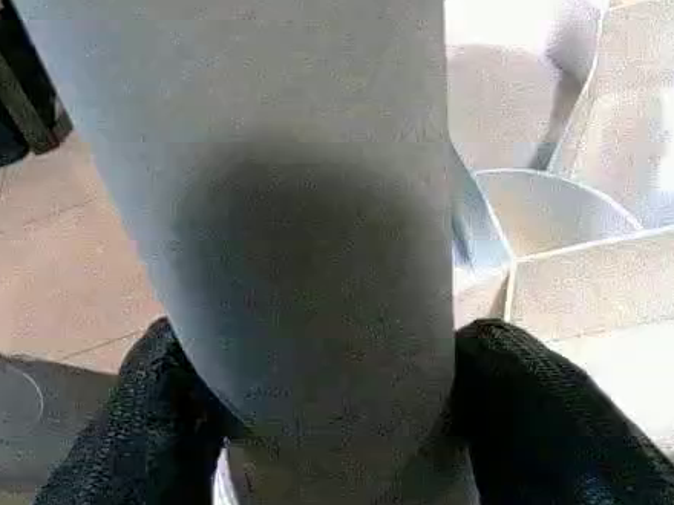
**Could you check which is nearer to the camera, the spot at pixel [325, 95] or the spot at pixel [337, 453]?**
spot at pixel [325, 95]

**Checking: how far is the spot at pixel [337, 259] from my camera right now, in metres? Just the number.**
0.074

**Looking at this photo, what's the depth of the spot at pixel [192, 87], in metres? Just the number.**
0.061

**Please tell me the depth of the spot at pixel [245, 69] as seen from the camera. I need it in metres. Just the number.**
0.060

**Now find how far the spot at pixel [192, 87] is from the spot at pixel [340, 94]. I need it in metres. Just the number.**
0.015

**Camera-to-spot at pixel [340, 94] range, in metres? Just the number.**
0.064

